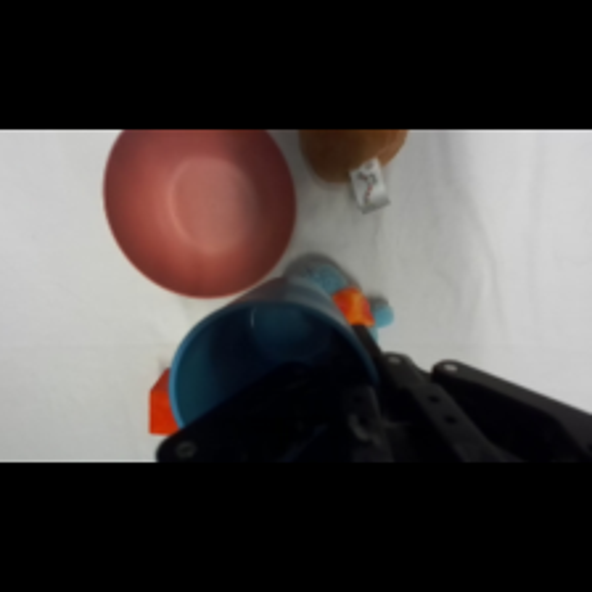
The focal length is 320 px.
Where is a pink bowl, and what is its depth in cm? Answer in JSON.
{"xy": [199, 210], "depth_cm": 34.4}
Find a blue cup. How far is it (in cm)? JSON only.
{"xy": [257, 360], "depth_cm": 17.7}
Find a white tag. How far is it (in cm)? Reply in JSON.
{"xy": [371, 183], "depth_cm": 27.9}
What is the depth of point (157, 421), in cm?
36.7
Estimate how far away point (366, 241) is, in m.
0.36
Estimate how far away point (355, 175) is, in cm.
27.7
